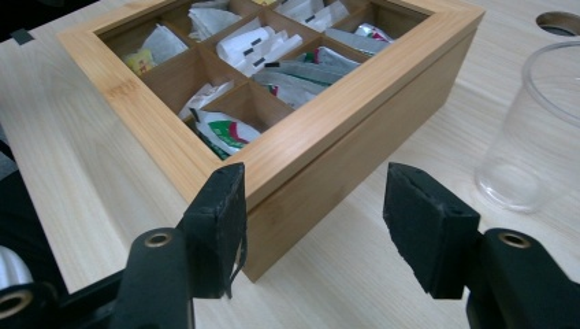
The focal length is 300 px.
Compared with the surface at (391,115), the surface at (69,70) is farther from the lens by 175 millimetres.
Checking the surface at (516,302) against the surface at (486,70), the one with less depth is the surface at (516,302).
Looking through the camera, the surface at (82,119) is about 313 millimetres away.
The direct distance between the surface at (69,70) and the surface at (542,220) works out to 506 millimetres.
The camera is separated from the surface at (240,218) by 87 millimetres.
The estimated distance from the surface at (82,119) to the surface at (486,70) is 418 millimetres.
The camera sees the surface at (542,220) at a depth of 202 millimetres.
